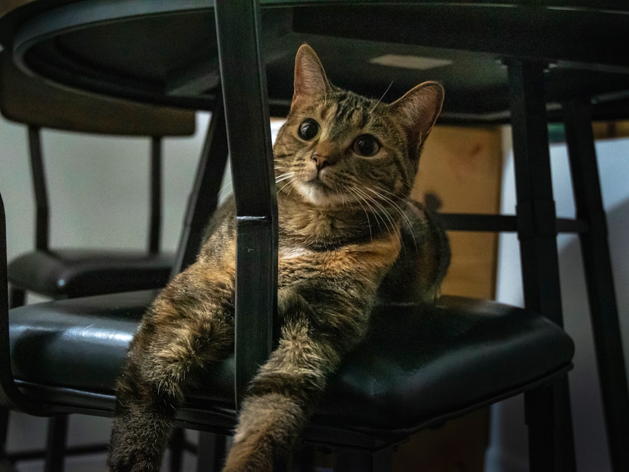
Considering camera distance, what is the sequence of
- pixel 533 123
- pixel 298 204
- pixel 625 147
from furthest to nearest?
pixel 625 147, pixel 533 123, pixel 298 204

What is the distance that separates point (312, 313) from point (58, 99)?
1.13 metres

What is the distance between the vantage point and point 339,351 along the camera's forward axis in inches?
20.0

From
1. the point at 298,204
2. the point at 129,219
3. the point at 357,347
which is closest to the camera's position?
the point at 357,347

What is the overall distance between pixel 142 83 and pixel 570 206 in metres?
0.74

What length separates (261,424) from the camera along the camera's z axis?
46cm

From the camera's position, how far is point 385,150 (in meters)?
0.59

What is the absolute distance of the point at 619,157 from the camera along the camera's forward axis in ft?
3.95

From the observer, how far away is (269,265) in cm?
49

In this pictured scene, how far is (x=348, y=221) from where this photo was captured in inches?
24.5

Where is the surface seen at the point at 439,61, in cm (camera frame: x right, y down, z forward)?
(12, -17, 62)

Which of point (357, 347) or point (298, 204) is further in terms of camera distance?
point (298, 204)

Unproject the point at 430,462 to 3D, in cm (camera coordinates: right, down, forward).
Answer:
(22, 42, 116)

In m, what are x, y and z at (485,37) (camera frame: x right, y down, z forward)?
(0.17, -0.19, 0.61)

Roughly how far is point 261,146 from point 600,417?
3.34ft

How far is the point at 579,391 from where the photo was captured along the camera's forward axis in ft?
3.94

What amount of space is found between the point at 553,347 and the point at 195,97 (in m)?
0.58

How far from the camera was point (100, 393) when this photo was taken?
574 millimetres

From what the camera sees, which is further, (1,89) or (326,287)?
(1,89)

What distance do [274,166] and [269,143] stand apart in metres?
0.07

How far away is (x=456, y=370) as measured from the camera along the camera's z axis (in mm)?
525

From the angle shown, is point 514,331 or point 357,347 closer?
point 357,347

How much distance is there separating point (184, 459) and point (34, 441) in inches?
21.0
